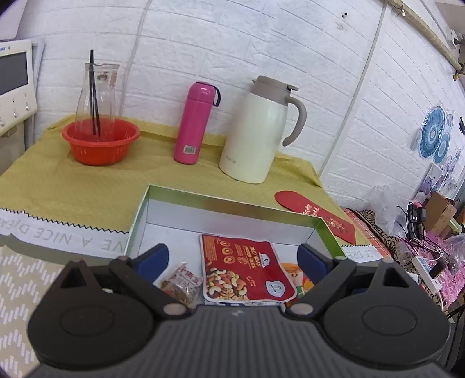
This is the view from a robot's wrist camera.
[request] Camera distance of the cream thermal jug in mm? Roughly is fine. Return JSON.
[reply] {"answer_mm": 486}
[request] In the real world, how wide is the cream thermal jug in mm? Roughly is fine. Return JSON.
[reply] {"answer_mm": 147}
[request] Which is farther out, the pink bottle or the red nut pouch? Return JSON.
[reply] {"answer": "pink bottle"}
